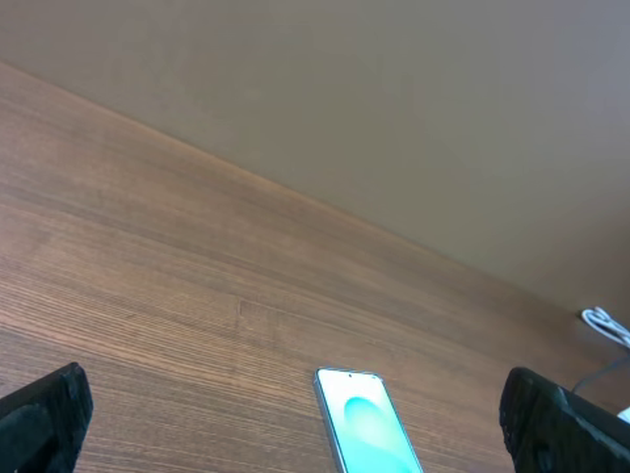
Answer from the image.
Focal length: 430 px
Distance and direction, both horizontal and vertical, from the gripper's aim to the phone at pixel (370, 442) (m)? Number only. Positive means right and down. Answer: (0.051, 0.203)
how far do the fingers have to go forward to get to the phone at pixel (370, 442)
In m, please. Number only. Answer: 0.146
